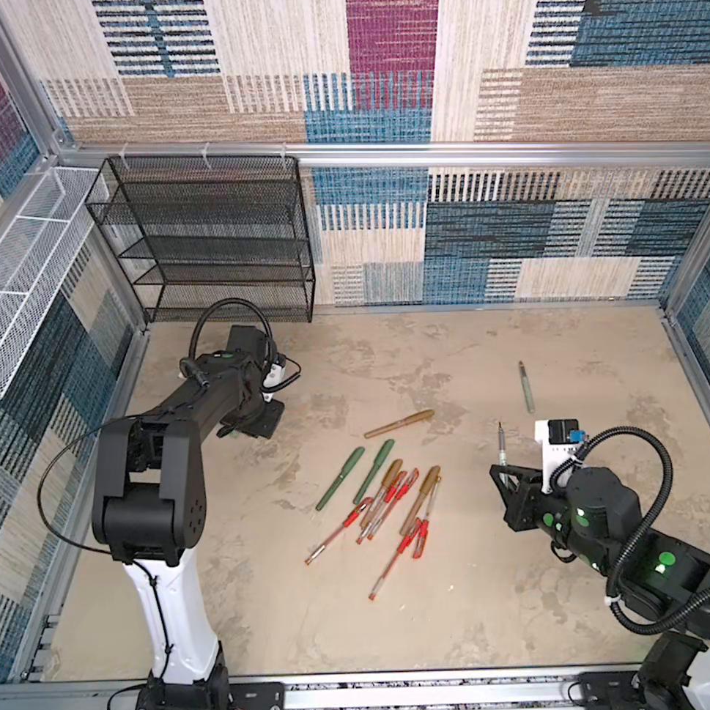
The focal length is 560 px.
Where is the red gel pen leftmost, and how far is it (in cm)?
(349, 520), 92.2 cm
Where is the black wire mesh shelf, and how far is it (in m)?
(199, 239), 1.111 m
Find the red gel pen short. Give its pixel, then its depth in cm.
(424, 533), 90.6 cm
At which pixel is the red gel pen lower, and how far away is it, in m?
(409, 535), 0.904 m
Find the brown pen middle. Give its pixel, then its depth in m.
(388, 479), 0.958 m
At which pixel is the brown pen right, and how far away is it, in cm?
(426, 490), 95.1 cm
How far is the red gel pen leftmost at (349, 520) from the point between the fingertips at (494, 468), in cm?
27.8
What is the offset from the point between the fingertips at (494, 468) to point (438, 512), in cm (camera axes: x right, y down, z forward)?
-6.5, 10.3, 15.1
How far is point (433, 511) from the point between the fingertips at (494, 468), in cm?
19.5
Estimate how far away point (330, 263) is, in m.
1.178
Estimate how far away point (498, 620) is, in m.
0.823
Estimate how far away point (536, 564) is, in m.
0.876
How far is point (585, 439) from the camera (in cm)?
66.9
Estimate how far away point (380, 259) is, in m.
1.166
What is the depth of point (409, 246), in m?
1.138
